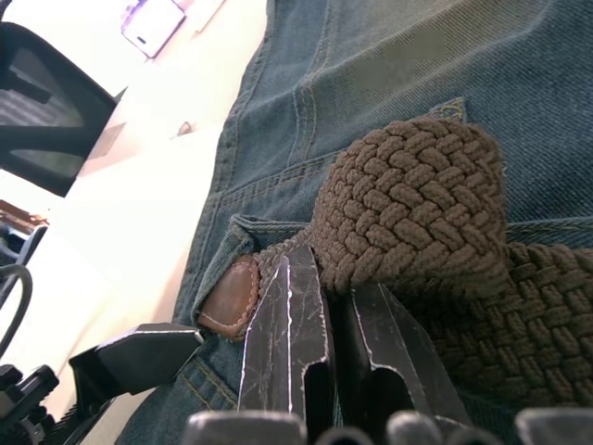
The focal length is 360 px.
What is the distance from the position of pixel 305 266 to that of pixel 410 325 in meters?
0.024

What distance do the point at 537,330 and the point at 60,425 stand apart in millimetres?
194

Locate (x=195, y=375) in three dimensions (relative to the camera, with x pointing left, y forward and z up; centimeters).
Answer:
(4.6, 16.5, -6.9)

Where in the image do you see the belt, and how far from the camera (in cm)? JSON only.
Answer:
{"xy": [408, 203], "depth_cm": 7.0}

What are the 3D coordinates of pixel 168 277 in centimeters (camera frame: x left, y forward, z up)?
(8.8, 24.8, -3.7)

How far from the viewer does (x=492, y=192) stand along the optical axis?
7.0 centimetres

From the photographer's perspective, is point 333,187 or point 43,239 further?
point 43,239

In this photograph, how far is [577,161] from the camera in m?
0.100

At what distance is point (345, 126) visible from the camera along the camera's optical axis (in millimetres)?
182

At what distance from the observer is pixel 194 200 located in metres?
0.272

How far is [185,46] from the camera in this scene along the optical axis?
51.3cm

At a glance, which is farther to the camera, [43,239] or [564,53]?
[43,239]

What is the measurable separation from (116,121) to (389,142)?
0.623 meters

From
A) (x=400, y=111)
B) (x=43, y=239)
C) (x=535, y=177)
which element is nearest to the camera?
(x=535, y=177)

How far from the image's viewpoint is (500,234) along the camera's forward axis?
2.67 inches

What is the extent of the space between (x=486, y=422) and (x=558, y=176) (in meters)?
0.069

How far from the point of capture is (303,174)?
186mm

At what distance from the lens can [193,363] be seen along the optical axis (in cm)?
16.8
